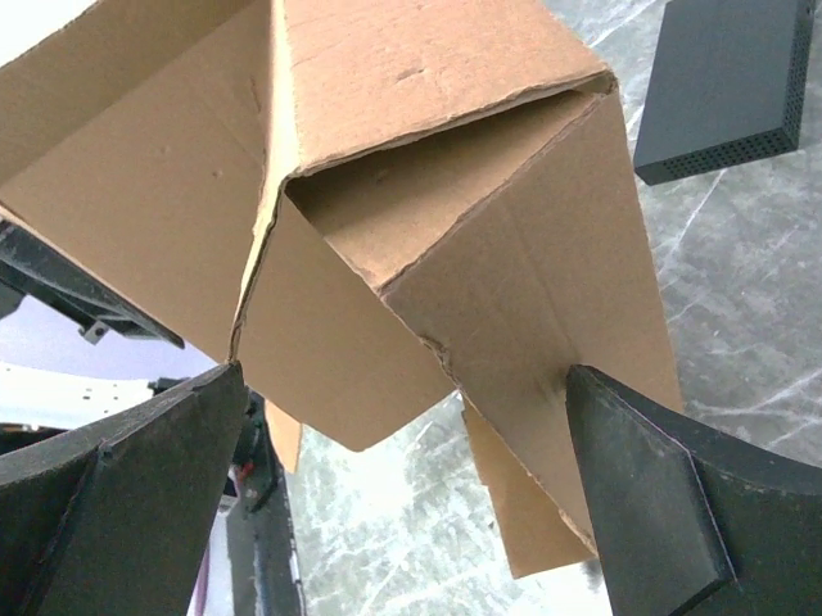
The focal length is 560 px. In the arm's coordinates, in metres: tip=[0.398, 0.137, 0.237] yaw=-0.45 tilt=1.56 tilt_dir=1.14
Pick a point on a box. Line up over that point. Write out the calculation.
Box: pixel (407, 218)
Spot straight below the gripper: (758, 542)
Error right in the image ~ 0.043 m (as if seen from straight overhead; perspective puts the point's pixel left of the landing spot)
Error up in the image ~ 0.002 m
Image right, in the arm's axes = (cos(yaw), sin(yaw)) = (cos(-0.45), sin(-0.45)) = (0.900, -0.435)
Image up, in the arm's axes = (-sin(yaw), cos(yaw)) = (0.435, 0.900)
Move = error right * image right + error up * image up = 0.043 * (0.900, -0.435) + 0.002 * (0.435, 0.900) = (0.040, -0.017) m
Goal = tip + move = (0.398, 0.137) + (0.040, -0.017) = (0.438, 0.120) m
Distance to move = sqrt(0.040**2 + (-0.017)**2) = 0.043 m
Lined up already (within 0.02 m)? 0.043 >= 0.02, so no
